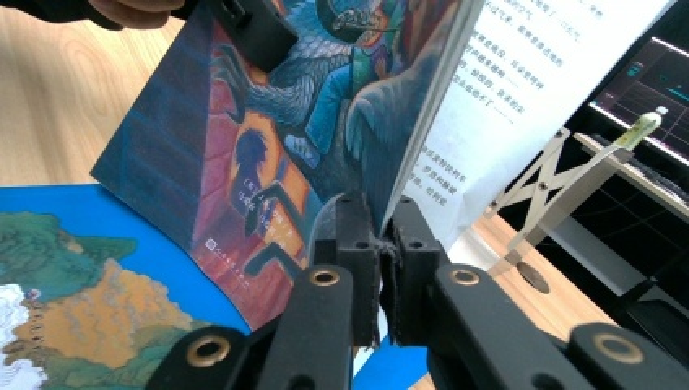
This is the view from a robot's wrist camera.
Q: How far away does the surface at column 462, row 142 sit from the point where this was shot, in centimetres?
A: 13.4
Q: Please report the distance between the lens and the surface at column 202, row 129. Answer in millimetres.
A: 169
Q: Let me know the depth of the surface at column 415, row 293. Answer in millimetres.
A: 77
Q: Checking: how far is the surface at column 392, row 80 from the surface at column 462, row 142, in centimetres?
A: 4.8
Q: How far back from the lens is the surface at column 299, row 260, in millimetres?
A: 145
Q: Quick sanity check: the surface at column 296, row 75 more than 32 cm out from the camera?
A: no
